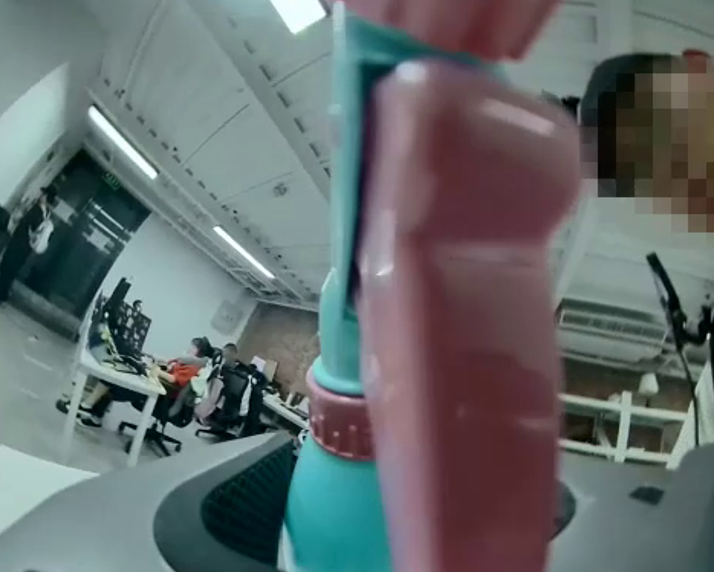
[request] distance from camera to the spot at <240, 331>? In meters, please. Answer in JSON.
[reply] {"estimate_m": 4.965}
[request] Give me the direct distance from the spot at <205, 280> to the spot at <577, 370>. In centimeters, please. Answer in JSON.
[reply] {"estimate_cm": 638.7}
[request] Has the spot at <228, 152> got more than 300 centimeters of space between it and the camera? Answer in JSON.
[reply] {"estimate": false}
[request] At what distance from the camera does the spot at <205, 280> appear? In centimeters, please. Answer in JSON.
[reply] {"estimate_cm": 436.3}
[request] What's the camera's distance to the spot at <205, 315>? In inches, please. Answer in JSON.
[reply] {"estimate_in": 172.0}
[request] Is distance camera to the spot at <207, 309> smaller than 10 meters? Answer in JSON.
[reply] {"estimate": true}
